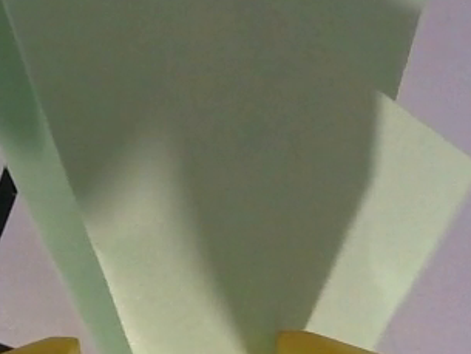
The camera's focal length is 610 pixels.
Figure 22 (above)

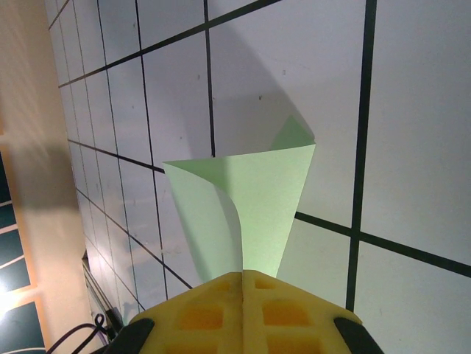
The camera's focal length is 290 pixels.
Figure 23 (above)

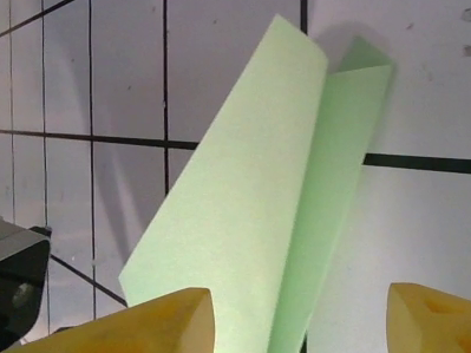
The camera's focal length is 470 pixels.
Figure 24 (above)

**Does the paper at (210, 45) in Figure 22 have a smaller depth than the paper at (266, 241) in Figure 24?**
Yes

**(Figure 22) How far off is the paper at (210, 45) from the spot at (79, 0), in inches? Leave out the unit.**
1.0

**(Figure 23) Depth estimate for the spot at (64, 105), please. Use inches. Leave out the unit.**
21.2

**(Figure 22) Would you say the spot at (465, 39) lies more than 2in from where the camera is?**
Yes

